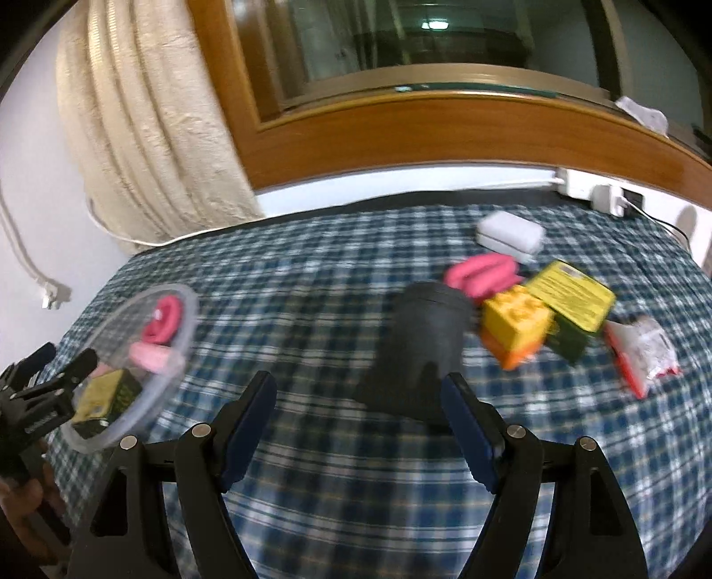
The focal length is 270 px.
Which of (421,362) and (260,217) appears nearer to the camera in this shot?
(421,362)

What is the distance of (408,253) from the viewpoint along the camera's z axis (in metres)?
0.280

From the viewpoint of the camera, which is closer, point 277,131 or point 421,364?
point 421,364

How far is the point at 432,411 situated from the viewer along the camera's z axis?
13.6 cm

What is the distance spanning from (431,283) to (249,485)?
0.532 ft

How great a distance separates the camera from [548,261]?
0.743ft

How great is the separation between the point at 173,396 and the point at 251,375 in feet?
0.266

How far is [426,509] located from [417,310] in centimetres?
10.8

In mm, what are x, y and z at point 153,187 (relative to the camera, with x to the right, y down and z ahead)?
(-394, -221, 386)

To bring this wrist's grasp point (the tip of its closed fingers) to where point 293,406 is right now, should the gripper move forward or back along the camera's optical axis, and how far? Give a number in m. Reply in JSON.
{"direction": "forward", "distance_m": 0.038}

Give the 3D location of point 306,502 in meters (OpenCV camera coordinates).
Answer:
(-0.027, 0.108, 0.117)

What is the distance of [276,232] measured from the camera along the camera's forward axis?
1.298ft

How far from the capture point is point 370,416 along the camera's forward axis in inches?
6.03

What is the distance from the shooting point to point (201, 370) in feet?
0.673

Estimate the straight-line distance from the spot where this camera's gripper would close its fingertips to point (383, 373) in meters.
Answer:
0.026

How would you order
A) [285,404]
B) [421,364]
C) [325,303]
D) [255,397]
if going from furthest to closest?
[325,303]
[285,404]
[421,364]
[255,397]

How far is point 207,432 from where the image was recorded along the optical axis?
2.67 inches

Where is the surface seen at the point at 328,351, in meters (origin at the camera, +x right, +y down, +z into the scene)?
(-0.021, 0.036, 0.200)

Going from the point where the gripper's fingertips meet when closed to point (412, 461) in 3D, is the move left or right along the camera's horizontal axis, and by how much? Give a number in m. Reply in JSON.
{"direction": "right", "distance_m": 0.028}

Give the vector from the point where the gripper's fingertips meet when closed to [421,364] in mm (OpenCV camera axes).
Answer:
(33, -4, 11)

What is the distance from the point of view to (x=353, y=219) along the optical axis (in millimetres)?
373

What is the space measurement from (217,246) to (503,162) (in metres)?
0.476

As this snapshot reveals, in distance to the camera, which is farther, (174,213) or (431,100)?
(174,213)

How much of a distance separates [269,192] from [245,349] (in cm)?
32.8

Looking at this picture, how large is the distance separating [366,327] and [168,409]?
0.182 m

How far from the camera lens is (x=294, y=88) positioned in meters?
0.395

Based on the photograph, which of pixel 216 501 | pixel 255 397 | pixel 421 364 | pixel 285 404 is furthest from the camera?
pixel 285 404
